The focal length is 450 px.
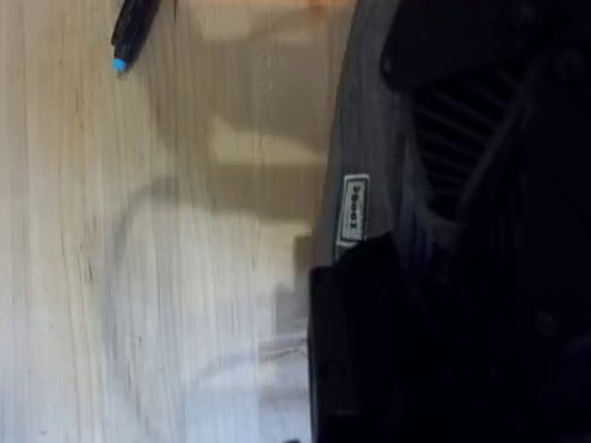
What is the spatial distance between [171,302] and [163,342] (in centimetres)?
2.5

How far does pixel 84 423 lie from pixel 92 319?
6.4cm

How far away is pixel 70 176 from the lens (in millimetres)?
275

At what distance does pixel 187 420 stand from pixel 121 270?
0.100m

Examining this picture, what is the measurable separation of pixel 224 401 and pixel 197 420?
20 mm

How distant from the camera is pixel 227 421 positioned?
27.1cm

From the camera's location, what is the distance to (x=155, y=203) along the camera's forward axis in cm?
27.3

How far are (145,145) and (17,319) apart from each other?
0.434 feet

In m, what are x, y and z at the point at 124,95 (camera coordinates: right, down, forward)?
(-0.104, -0.077, 0.274)

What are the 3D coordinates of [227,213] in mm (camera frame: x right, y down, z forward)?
(-41, -5, 272)

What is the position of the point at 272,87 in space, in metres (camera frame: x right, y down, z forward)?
(-0.014, -0.081, 0.272)

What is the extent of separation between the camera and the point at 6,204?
275mm

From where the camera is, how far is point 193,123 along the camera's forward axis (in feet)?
0.896

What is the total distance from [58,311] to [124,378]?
57 mm

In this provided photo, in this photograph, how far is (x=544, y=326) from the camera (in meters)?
0.095

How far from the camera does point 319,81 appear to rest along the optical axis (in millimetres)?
271

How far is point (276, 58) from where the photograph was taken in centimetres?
27.2

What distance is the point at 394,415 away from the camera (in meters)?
0.108
